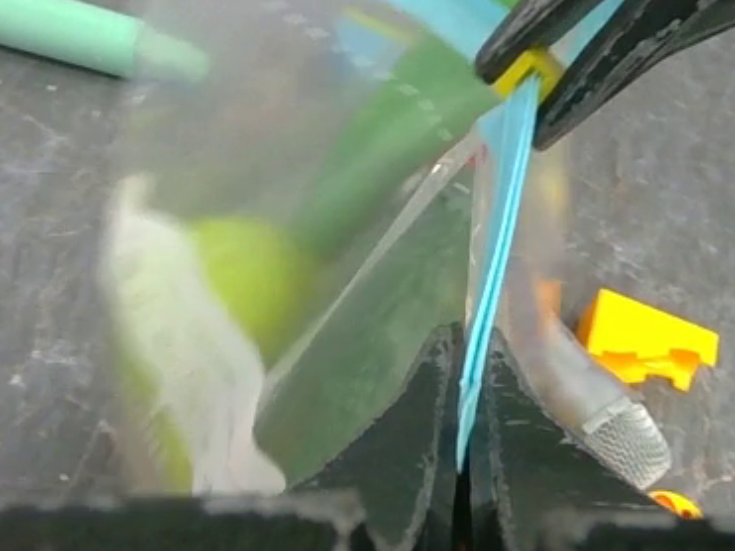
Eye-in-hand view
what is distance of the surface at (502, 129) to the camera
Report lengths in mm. 140 mm
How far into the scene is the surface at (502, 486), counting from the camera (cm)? 8.0 cm
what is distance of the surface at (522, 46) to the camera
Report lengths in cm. 13.4 cm
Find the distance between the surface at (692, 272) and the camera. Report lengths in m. 0.471 m
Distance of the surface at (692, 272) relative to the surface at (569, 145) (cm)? 10.7 cm
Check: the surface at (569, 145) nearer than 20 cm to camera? no
